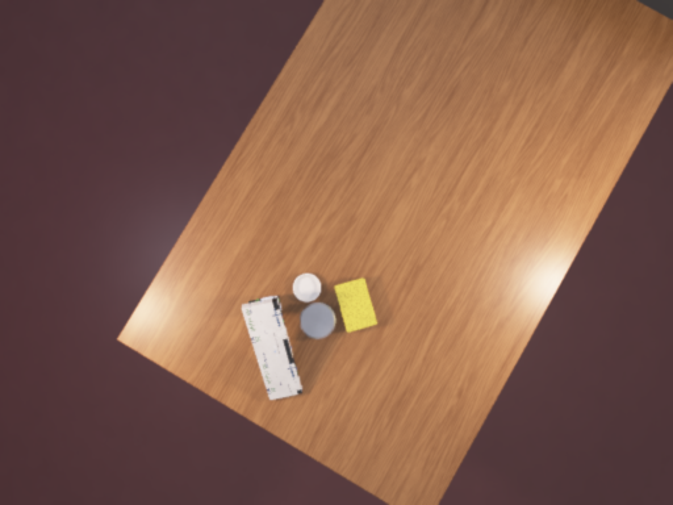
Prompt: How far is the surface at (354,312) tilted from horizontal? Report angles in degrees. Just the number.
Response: 0

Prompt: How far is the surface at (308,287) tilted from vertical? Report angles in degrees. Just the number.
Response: 89

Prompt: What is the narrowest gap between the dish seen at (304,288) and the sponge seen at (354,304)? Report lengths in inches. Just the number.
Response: 1.3

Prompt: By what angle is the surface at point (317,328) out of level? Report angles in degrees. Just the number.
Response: 0

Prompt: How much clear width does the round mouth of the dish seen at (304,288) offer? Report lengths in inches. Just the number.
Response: 2.4

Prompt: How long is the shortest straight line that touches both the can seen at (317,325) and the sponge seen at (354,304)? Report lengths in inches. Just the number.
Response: 0.7

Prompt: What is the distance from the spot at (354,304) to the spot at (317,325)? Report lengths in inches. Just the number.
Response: 3.9

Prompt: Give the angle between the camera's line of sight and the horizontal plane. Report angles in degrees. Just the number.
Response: 86

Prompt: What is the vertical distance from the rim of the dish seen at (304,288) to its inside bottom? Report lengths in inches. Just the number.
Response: 0.4

